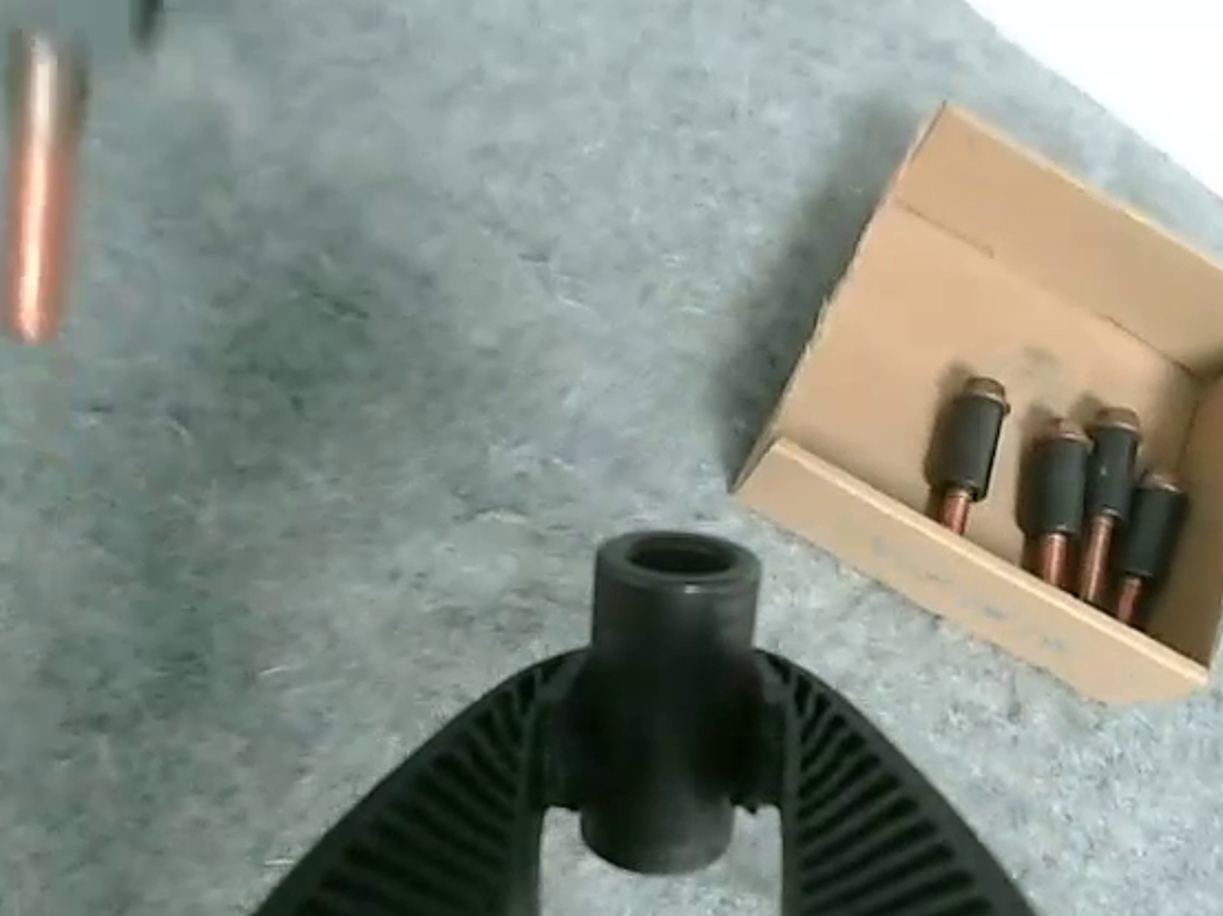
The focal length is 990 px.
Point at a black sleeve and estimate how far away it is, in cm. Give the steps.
Position in the image: (669, 687)
Opposite edges: (558, 702), (779, 702)
Size in pixels = 779 - 558 = 221 px
Actual size ≈ 2.5 cm
Depth = focal length · actual size / size in pixels = 990 · 2.5 / 221 = 11.2 cm
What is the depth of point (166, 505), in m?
0.293
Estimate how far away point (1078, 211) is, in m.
0.360
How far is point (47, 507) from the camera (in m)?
0.285
